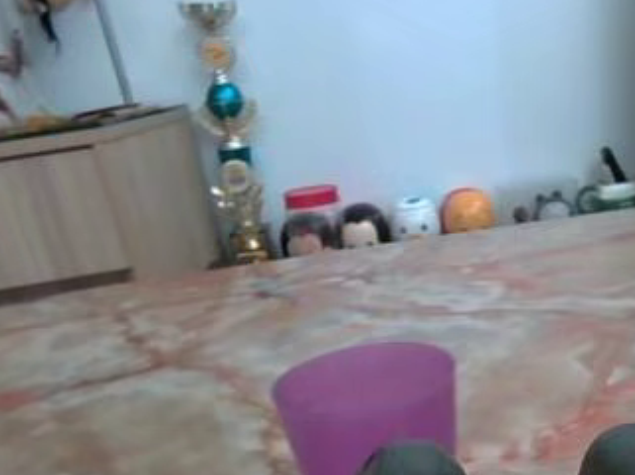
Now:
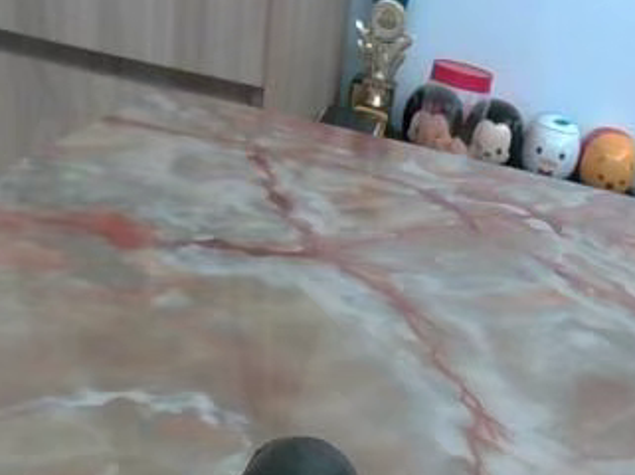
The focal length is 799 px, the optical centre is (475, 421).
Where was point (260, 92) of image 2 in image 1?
[130, 271]
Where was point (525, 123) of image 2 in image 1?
[385, 214]
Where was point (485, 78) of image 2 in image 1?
[330, 190]
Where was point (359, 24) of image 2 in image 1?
[215, 190]
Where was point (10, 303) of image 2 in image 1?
out of view
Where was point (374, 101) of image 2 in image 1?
[251, 245]
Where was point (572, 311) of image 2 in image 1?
[368, 332]
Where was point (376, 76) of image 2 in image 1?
[246, 224]
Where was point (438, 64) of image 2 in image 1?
[287, 195]
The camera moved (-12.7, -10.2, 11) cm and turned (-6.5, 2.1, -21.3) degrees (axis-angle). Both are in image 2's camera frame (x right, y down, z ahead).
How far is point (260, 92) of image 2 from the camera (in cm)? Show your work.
Match in image 1: (130, 271)
Lens distortion: small
With the camera's turn undone = (130, 271) rotated by (6.5, -2.1, 21.3) degrees = (182, 45)
Disparity in x = 182 - 260 = -78 px
Pixels from centre = 182 - 475 = -293 px
Depth = (focal length * move right - pixels from centre * move ahead) / disparity = (799 * (-12.7) - (-293) * 11) / (-78) = (-10147.3 - (-3223)) / (-78) = -6924.3 / (-78) = 88.8 cm
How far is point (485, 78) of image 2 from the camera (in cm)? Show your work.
Match in image 1: (330, 190)
Lens distortion: small
With the camera's turn undone = (330, 190) rotated by (6.5, -2.1, 21.3) degrees = (409, 43)
Disparity in x = 409 - 485 = -76 px
Pixels from centre = 409 - 475 = -66 px
Depth = (focal length * move right - pixels from centre * move ahead) / disparity = (799 * (-12.7) - (-66) * 11) / (-76) = (-10147.3 - (-726)) / (-76) = -9421.3 / (-76) = 124.0 cm
